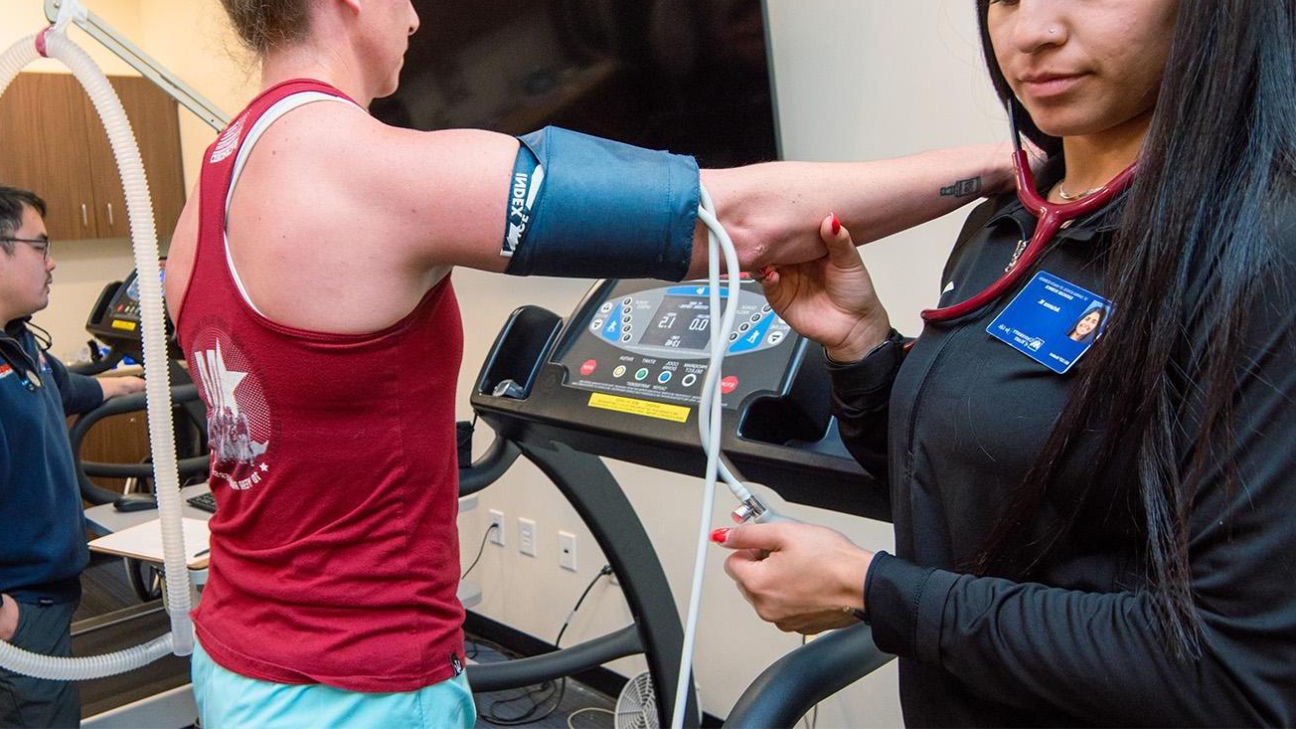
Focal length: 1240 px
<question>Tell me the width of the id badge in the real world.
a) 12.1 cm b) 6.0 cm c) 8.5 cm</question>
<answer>c)</answer>
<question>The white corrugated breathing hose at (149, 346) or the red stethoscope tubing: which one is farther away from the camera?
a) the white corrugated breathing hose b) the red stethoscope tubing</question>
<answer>a)</answer>
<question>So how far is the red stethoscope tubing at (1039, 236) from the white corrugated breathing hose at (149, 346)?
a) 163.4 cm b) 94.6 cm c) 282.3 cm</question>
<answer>b)</answer>
